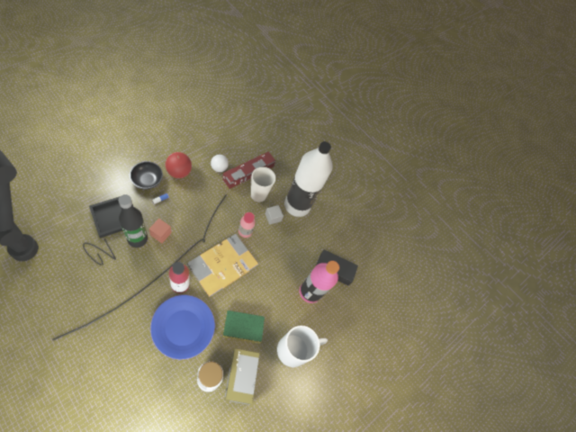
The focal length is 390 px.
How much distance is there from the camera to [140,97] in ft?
4.427

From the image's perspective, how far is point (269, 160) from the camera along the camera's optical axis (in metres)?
1.287

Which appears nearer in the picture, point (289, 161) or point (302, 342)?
point (302, 342)

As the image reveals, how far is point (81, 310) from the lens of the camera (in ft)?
3.229

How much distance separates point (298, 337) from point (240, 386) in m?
0.221

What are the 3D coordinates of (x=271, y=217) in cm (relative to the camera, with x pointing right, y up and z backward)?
(-5.2, -0.4, -118.9)

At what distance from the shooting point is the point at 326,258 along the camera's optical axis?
1165 millimetres

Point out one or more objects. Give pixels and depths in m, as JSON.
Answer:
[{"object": "cup", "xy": [262, 179], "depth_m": 1.232}, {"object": "bottle", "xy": [319, 282], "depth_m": 0.997}, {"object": "plate", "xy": [182, 327], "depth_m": 1.018}, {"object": "mug", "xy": [299, 346], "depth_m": 1.063}]

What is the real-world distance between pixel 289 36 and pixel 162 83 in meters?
0.602

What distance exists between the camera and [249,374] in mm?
940

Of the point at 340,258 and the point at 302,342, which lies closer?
the point at 302,342

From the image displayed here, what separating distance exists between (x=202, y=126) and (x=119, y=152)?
297 mm

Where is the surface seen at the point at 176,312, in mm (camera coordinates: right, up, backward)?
(-303, -264, -1032)

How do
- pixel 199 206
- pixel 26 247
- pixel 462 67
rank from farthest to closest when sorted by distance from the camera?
1. pixel 462 67
2. pixel 199 206
3. pixel 26 247

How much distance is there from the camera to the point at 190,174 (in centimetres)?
124.6

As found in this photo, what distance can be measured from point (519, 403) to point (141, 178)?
1270 mm

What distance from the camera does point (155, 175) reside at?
1211mm

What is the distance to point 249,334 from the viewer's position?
1.025 m
